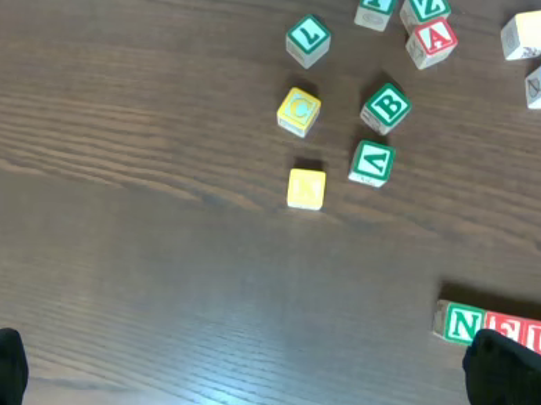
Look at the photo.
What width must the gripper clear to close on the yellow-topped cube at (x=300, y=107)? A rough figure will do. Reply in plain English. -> Just about 32 mm.
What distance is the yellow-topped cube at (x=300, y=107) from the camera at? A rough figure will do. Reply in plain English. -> It's 398 mm away.
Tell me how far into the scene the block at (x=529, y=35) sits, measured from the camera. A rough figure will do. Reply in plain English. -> I'd estimate 385 mm.
